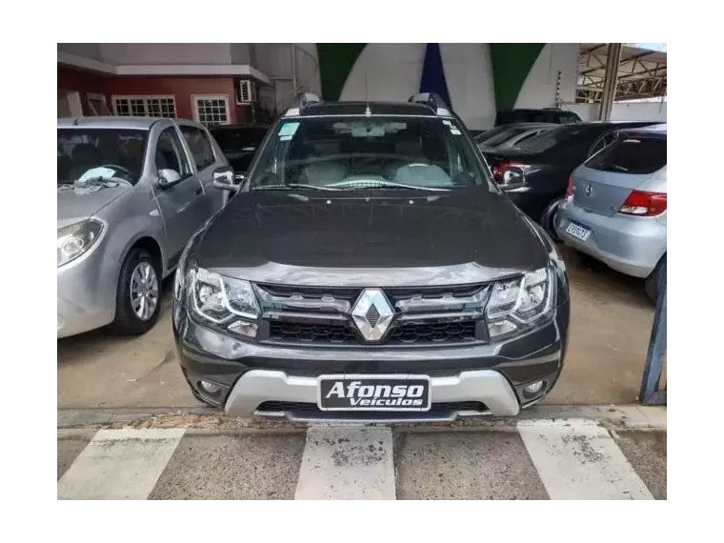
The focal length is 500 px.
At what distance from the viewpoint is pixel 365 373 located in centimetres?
196

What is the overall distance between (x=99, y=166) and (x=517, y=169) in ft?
10.2

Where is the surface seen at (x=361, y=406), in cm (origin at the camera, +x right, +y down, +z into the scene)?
(0, 54, 199)

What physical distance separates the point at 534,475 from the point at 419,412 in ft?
2.46

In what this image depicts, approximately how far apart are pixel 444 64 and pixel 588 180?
43.9 ft

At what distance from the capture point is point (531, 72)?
54.5 feet

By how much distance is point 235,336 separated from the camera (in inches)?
79.4

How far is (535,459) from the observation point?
2.42 meters

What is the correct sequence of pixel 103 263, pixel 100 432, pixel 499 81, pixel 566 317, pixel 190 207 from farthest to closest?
pixel 499 81
pixel 190 207
pixel 103 263
pixel 100 432
pixel 566 317

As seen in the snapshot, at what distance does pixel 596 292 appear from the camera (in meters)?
4.48

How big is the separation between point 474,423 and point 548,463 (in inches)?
16.8

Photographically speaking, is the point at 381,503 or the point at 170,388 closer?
the point at 381,503

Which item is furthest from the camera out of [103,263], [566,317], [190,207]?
[190,207]

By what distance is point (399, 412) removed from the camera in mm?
2008

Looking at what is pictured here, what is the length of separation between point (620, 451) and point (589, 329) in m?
1.44

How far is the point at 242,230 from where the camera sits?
2.33 m

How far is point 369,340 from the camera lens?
6.43 feet

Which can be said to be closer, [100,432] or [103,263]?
[100,432]

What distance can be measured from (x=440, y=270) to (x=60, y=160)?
336cm

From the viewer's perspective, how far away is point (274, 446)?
8.29 feet

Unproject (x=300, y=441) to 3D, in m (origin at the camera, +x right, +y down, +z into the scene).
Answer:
(-0.32, 0.87, 2.55)

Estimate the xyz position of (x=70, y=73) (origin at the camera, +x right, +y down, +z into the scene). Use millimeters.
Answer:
(-6249, -4230, 10617)
